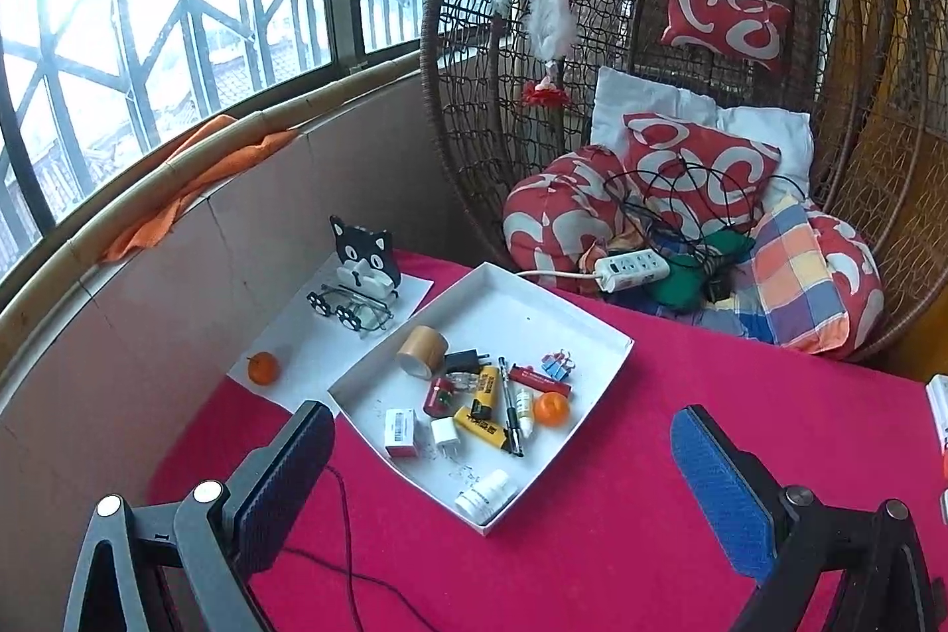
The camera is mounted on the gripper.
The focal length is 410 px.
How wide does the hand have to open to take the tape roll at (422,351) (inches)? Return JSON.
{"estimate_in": 2.0}
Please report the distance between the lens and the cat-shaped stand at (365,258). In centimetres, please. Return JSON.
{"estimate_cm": 58.0}
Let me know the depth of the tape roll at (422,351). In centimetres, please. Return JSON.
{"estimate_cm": 48.1}
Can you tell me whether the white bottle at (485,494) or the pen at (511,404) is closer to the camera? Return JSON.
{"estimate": "white bottle"}
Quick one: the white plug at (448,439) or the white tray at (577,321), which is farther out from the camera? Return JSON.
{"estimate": "white tray"}
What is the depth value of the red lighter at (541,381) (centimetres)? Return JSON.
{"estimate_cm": 49.2}
